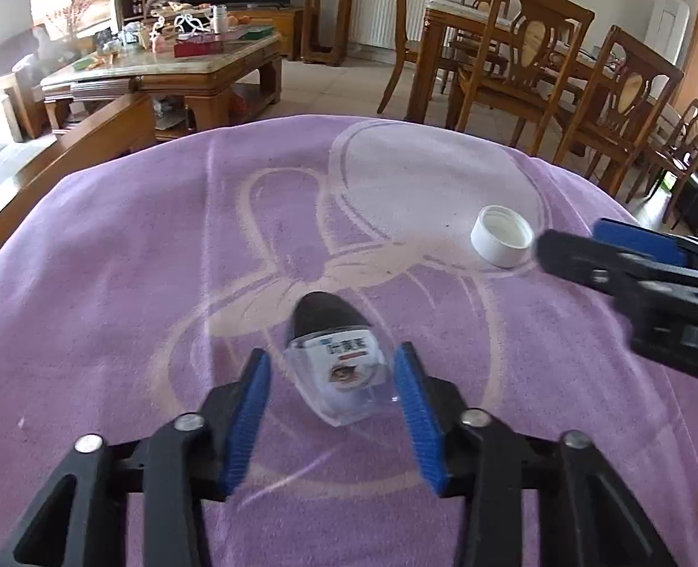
Operator: Estimate the distance that separates the counter at <58, 288> and point <343, 9>. Use centimeters.
Robot: about 315.8 centimeters
Operator: Calculate the distance from point <340, 372> to point <531, 454>. Use centimeters.
Robot: about 7.3 centimeters
Operator: What's the distance from my viewpoint to point <121, 64> in centimeters?
Robot: about 128.1 centimeters
Operator: Of the two, the counter at <58, 288> and point <531, 454>, which is closest to the camera?
Robot: point <531, 454>
Operator: Say the depth of point <125, 411>. Use centimeters.
Robot: about 11.0 centimeters
Operator: Given point <64, 108> and point <340, 372>, return the one farther from the camera.
Robot: point <64, 108>
Operator: From where this photo was taken, how far away is point <343, 9> in centimeters?
Robot: about 229.1 centimeters
Operator: camera to point <401, 195> distance pls
Use centimeters.
Robot: about 21.0 centimeters
